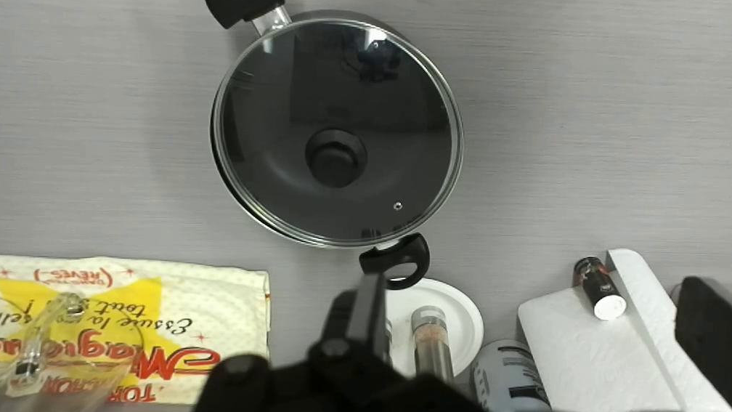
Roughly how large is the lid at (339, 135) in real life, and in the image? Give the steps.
Real span ≈ 24.0 cm
Opposite edges: (242, 55), (432, 213)
Span in pixels = sqrt((432 - 242)^2 + (213 - 55)^2) = 247 px
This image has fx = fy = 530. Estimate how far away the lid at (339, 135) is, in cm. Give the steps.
Distance = focal length * real span / span in pixels = 530 * 24.0 / 247 = 51.5 cm
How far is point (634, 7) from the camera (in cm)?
58.8
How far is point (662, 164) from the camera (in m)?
0.695
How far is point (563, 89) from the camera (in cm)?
63.1
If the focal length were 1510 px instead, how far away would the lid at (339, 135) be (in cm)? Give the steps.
Distance = focal length * real span / span in pixels = 1510 * 24.0 / 247 = 146.7 cm
